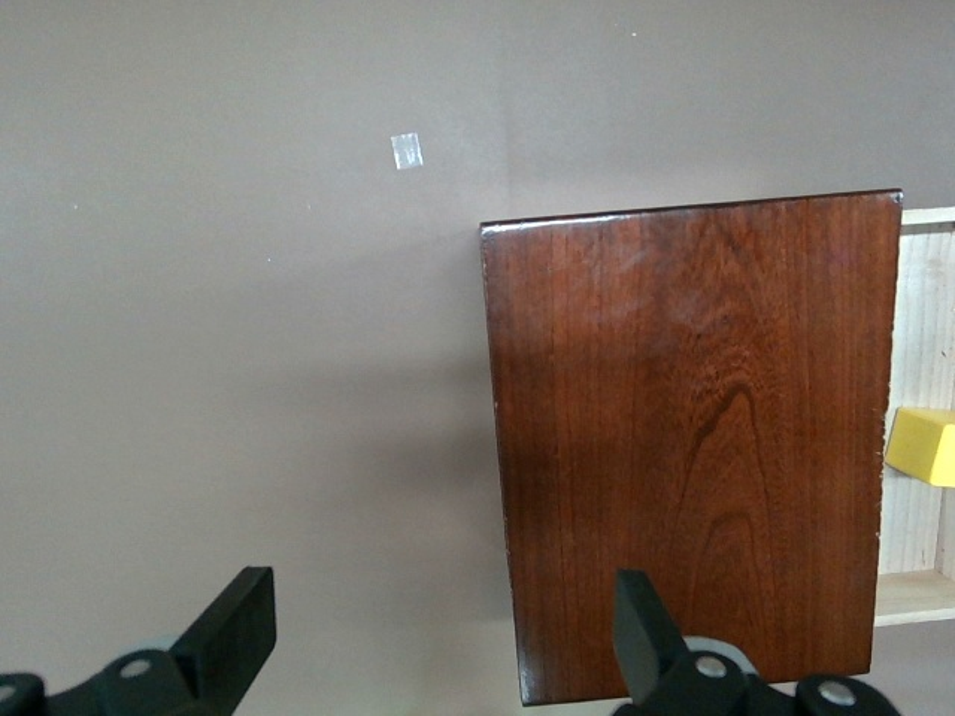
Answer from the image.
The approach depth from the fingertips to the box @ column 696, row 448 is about 21.2 cm.
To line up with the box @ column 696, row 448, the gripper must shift right.
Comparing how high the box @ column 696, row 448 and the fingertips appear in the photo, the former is higher.
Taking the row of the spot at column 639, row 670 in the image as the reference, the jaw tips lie above it.
